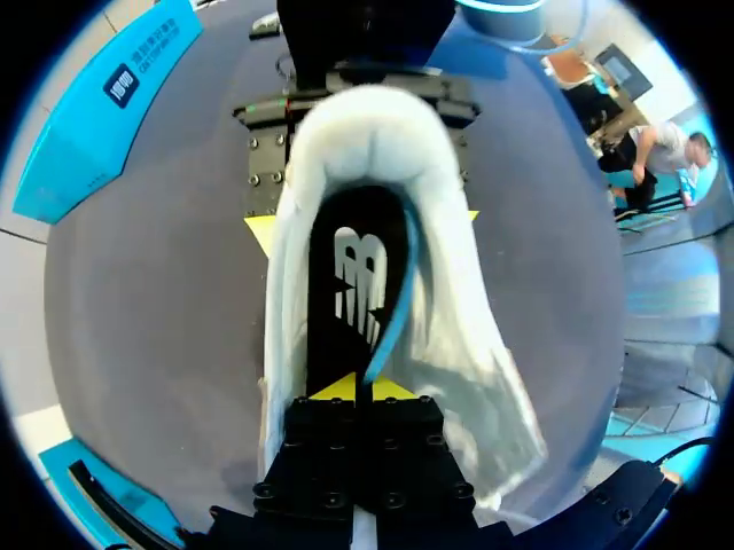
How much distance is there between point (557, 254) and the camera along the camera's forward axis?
179 millimetres

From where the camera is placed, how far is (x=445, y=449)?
0.200ft

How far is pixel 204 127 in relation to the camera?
0.539 feet

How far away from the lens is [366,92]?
47 mm

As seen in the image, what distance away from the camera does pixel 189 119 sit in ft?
0.538

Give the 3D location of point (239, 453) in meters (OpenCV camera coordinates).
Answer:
(-0.105, 0.144, 0.143)

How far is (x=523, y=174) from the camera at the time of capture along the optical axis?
0.598ft

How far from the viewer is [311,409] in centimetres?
8.2

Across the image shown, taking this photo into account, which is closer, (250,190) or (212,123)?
(250,190)

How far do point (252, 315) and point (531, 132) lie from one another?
0.334 m

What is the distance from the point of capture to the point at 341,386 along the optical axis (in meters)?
0.100

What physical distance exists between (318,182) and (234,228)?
12.5cm

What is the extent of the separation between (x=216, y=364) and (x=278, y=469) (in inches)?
5.08

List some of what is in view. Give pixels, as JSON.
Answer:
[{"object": "insole", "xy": [344, 287]}]

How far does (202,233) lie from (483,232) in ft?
0.728

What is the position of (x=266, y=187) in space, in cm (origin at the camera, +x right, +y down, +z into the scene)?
(-4.6, -4.4, 10.1)

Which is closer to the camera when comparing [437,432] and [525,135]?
[437,432]

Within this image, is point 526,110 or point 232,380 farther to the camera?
point 526,110
